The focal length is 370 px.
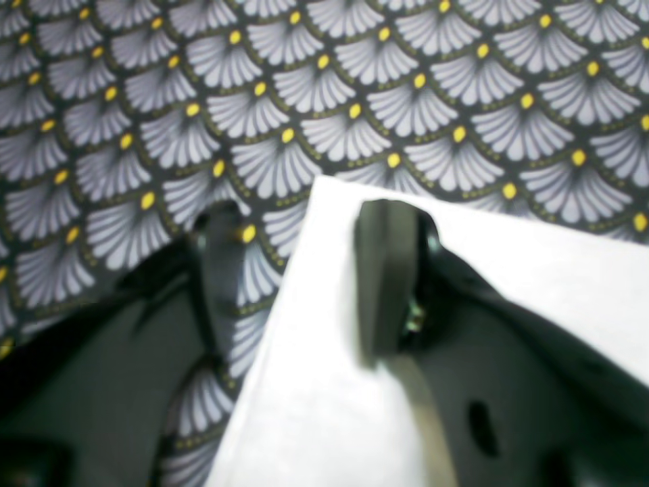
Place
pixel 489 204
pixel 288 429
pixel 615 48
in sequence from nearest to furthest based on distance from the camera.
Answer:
pixel 288 429 → pixel 489 204 → pixel 615 48

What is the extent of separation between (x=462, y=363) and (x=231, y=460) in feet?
0.231

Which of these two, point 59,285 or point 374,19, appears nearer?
point 59,285

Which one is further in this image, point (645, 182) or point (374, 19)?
point (374, 19)

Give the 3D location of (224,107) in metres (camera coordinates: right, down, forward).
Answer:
(-0.039, -0.053, 0.140)

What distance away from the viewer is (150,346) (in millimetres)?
71

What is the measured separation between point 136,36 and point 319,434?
172 millimetres

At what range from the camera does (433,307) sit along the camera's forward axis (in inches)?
3.25

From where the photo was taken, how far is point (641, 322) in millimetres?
109

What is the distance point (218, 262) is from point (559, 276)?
0.330 feet

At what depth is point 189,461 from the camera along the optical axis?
0.102 m

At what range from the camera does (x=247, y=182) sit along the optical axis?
13.0cm

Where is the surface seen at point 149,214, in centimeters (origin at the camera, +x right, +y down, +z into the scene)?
(-6.2, -1.0, 12.7)

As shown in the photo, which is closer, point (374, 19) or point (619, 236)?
point (619, 236)

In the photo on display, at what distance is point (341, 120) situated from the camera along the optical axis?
0.137 meters

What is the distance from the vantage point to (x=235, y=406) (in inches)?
4.18

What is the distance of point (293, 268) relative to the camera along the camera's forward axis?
11.9 centimetres

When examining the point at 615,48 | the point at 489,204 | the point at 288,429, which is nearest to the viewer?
the point at 288,429

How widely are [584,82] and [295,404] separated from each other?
0.497 feet

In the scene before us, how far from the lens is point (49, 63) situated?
0.151 metres

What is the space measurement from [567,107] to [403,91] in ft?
0.190

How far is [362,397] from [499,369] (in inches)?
1.90

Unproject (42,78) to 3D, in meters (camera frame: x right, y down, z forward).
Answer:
(-0.120, -0.070, 0.149)
